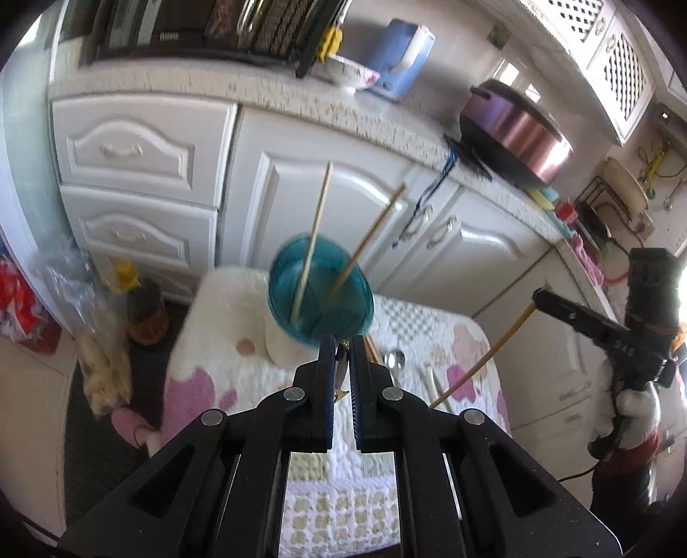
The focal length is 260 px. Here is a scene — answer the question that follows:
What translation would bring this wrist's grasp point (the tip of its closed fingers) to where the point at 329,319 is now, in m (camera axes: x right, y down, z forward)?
(-0.012, 0.010, 0.173)

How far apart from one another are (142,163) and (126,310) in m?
0.330

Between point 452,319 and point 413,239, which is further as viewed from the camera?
point 413,239

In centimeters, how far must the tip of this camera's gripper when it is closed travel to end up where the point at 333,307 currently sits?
18.4

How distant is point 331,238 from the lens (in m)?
0.590

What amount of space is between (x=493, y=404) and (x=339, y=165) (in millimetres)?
555

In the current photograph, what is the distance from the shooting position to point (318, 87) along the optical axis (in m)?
0.377

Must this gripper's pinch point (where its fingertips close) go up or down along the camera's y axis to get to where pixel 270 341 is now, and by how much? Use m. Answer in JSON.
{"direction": "down", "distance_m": 0.040}

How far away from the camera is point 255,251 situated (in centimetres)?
61.2

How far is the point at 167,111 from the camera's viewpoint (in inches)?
11.81

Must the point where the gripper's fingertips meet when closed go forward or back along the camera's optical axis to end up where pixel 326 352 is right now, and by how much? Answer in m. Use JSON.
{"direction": "back", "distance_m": 0.022}

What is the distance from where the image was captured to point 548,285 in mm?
638

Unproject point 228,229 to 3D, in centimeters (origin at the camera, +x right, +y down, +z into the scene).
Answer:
(-24.9, -11.5, 54.8)

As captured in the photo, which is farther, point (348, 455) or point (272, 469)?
point (348, 455)

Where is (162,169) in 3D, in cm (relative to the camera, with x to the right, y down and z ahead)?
(-33.3, -20.9, 38.5)

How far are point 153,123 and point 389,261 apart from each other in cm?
60.8

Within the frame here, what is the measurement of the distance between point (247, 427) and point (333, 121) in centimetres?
41.7

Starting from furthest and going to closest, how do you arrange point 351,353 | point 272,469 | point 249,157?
point 249,157
point 351,353
point 272,469

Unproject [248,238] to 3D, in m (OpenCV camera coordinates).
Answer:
(-0.208, -0.097, 0.575)

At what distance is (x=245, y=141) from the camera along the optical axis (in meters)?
0.395

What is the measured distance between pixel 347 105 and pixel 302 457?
0.496 metres

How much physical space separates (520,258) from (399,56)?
0.667 meters

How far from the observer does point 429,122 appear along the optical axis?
0.605m

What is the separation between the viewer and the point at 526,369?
64.8 cm

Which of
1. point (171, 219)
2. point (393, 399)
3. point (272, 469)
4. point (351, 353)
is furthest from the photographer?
point (171, 219)

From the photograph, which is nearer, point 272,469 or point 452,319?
point 272,469

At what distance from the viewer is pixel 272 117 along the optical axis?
1.191 ft
